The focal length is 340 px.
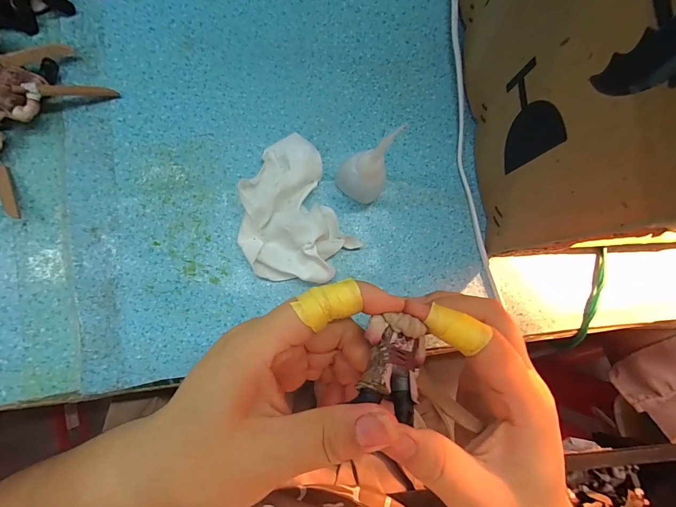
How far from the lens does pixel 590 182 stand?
0.544ft

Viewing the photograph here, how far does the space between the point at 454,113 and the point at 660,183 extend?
177mm

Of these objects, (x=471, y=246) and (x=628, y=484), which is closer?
(x=471, y=246)

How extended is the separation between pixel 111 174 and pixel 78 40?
107 mm

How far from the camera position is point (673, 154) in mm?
128

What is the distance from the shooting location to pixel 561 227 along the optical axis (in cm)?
18.7

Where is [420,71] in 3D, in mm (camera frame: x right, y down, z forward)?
(70, -154, 286)

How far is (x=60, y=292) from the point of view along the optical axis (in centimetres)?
23.2

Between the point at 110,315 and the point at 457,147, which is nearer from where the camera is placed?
the point at 110,315

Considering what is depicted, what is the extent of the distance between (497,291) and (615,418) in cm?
54.2

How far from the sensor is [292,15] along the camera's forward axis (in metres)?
0.278

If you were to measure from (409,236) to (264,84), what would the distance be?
167 mm

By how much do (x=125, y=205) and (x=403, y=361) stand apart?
0.726 feet

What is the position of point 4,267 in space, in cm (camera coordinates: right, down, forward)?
(-22.8, 0.9, 23.0)

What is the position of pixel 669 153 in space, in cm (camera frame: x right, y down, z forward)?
(12.7, -3.8, 12.9)

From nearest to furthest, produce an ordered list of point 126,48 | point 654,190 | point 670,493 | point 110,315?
point 654,190
point 110,315
point 126,48
point 670,493

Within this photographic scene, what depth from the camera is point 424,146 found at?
0.277m

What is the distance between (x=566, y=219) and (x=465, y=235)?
0.091 meters

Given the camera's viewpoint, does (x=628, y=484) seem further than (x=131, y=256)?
Yes

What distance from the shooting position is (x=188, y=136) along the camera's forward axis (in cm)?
25.6

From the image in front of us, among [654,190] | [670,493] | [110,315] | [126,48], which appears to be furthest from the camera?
[670,493]

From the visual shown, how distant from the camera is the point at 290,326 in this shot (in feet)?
0.471

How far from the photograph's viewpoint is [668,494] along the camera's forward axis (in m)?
0.472
